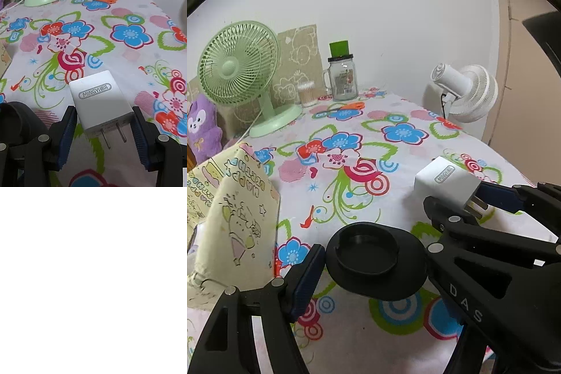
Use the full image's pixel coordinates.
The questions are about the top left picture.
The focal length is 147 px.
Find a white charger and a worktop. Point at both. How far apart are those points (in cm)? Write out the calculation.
White charger: at (101, 100), depth ≈ 10.9 cm
Worktop: at (152, 57), depth ≈ 22.8 cm
Offset in the image plane ≈ 9.2 cm
Depth offset = 22.8 - 10.9 = 11.9 cm
Total distance = √(offset in the image plane² + depth offset²) = √(9.2² + 11.9²) = 15.0 cm
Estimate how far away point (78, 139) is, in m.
0.146
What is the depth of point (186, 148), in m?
0.069
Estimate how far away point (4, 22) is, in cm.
35.1
